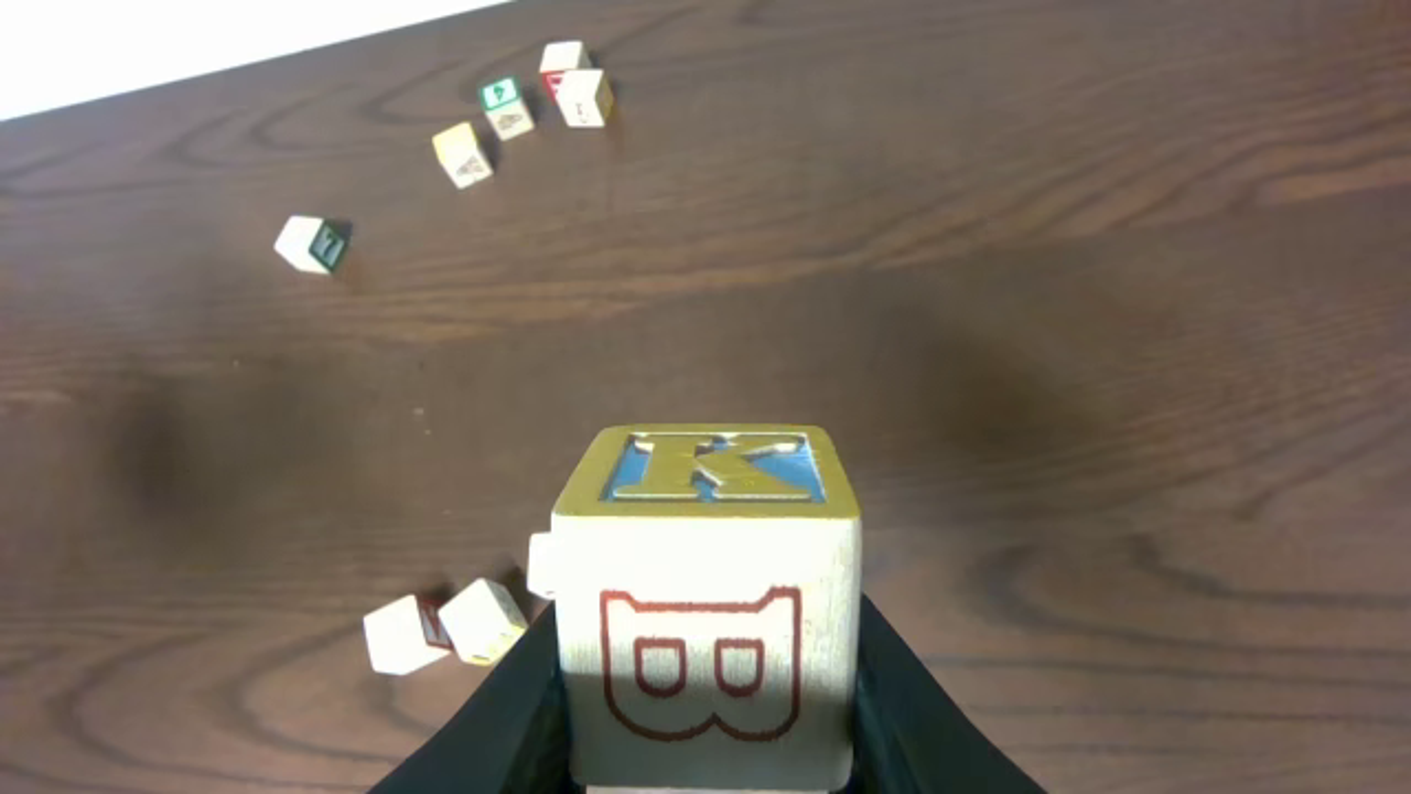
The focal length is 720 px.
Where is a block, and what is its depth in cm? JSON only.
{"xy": [708, 521], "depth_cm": 7.2}
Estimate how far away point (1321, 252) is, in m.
0.394
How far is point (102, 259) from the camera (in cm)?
59.9
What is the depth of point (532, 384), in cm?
46.0
